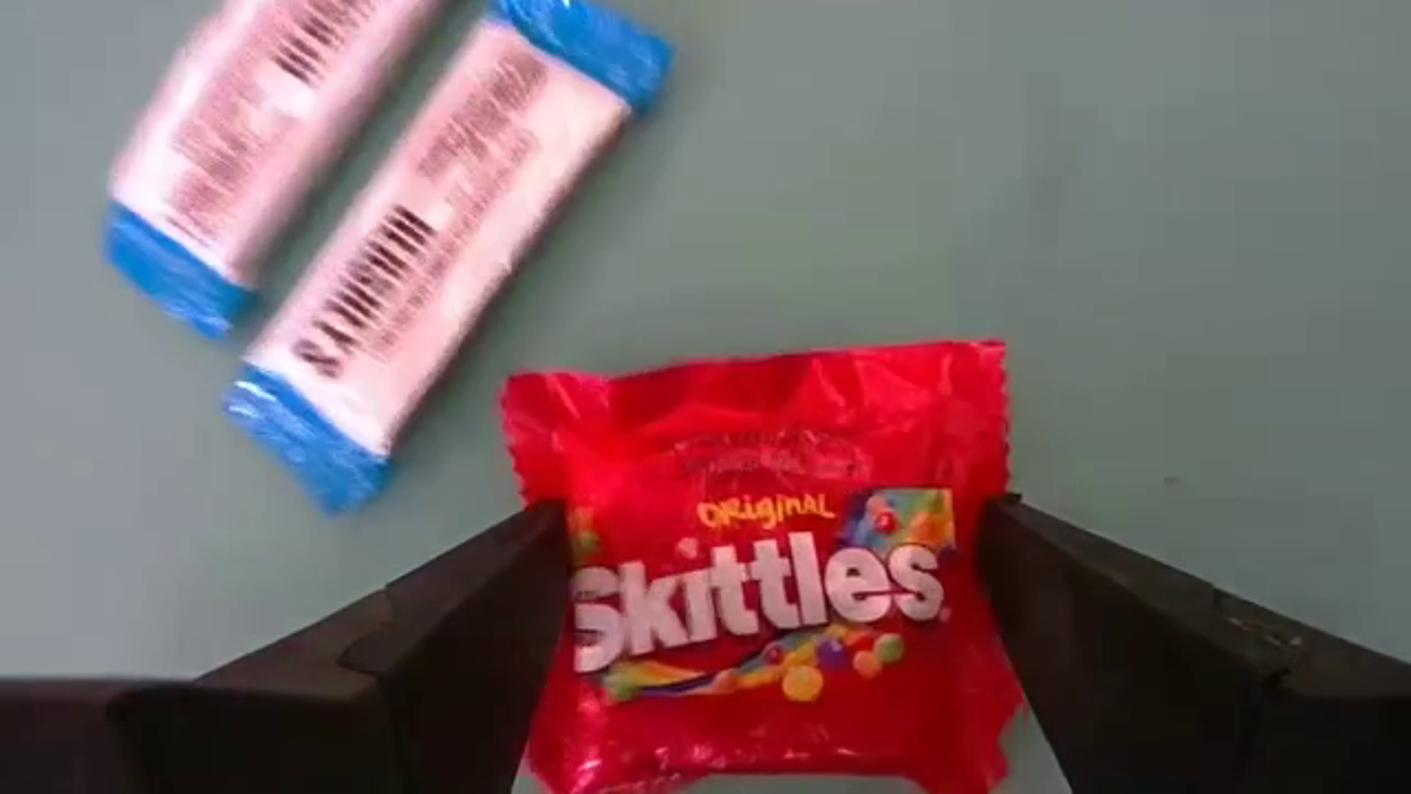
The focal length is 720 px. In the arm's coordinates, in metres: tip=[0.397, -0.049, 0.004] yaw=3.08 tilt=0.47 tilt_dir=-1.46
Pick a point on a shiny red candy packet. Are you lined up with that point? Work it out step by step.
Shiny red candy packet: at (759, 561)
Spot straight below the gripper: (777, 527)
Error right in the image ≈ -0.002 m
Error up in the image ≈ -0.004 m
Image right, in the arm's axes = (cos(yaw), sin(yaw)) = (cos(3.08), sin(3.08)) = (-0.998, 0.062)
Image up, in the arm's axes = (-sin(yaw), cos(yaw)) = (-0.062, -0.998)
Move = error right × image right + error up × image up = -0.002 × (-0.998, 0.062) + (-0.004) × (-0.062, -0.998) = (0.002, 0.004) m
New position = tip + move = (0.397, -0.049) + (0.002, 0.004) = (0.399, -0.045) m
Length of the move = √(0.002² + 0.004²) = 0.004 m
Lined up (within 0.02 m)? 0.004 < 0.02, so yes
